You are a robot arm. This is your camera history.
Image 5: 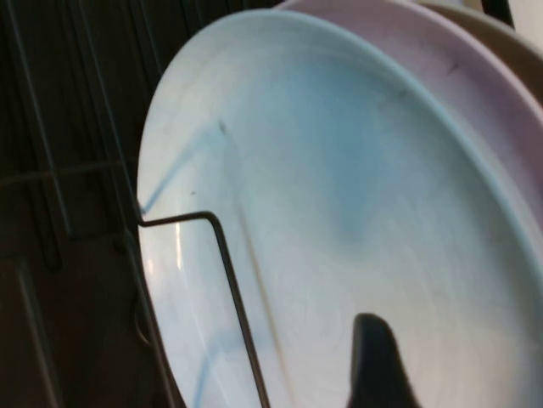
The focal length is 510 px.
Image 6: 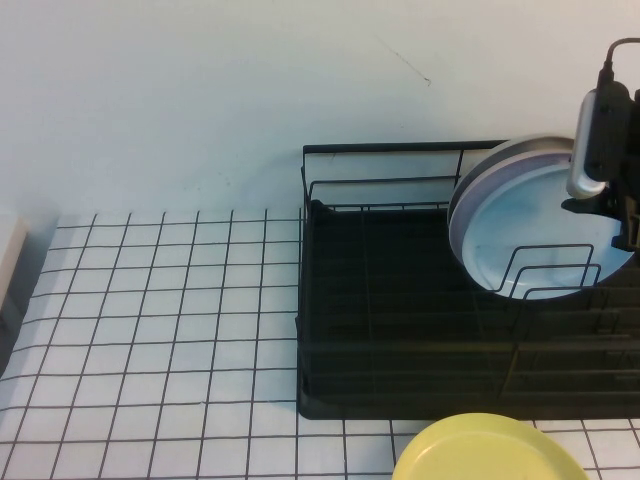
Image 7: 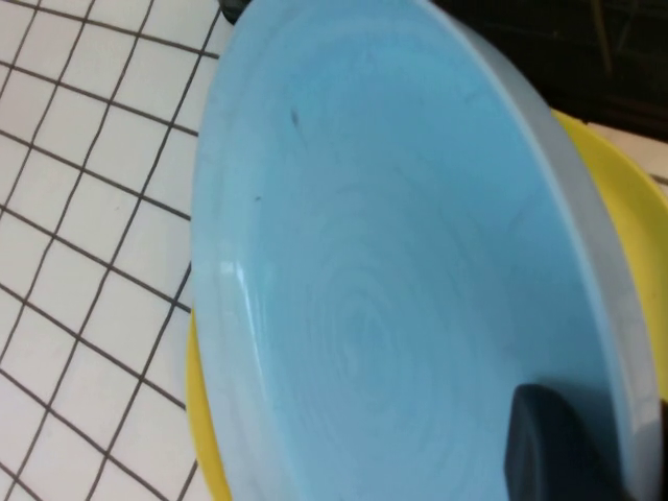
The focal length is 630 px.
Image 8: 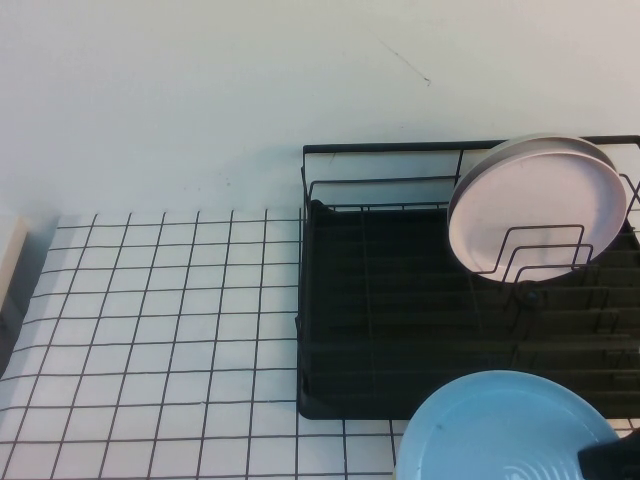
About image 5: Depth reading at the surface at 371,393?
3.2 inches.
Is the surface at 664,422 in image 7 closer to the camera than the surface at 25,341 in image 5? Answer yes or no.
Yes.
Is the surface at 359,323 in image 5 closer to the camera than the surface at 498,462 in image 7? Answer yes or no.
Yes.
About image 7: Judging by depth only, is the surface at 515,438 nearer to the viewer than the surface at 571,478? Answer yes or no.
No.
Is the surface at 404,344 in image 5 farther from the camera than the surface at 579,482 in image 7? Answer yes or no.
Yes.
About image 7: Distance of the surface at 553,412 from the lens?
4.0 inches.
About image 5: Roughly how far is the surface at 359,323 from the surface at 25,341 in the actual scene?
6.7 inches.
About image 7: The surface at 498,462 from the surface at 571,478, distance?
2.9 inches.
